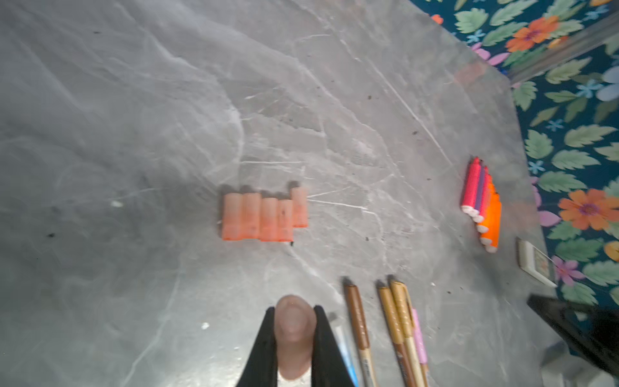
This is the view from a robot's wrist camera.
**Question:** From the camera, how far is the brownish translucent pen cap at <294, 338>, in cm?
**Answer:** approx. 7.8 centimeters

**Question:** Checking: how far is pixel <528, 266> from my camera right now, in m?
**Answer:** approx. 0.421 meters

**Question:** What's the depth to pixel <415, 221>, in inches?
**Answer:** approx. 11.9 inches

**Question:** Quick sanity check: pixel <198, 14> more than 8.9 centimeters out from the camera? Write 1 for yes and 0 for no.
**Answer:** 1

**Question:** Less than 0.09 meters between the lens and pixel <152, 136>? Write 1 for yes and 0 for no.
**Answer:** 0

